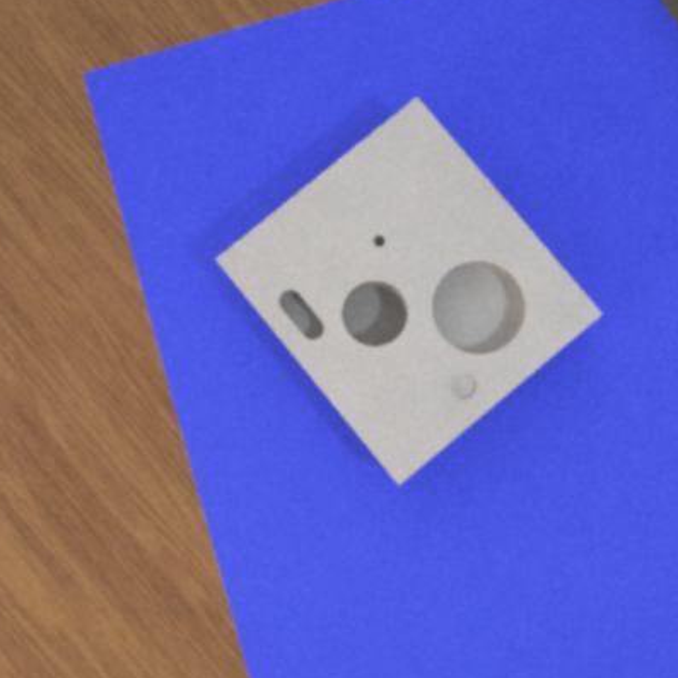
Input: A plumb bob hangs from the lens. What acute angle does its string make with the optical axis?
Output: 3 deg
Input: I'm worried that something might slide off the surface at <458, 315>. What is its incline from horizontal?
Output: 0 deg
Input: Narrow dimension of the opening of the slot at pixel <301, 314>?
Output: 1 cm
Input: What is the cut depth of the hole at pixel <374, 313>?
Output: 3 cm
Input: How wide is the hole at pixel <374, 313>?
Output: 3 cm
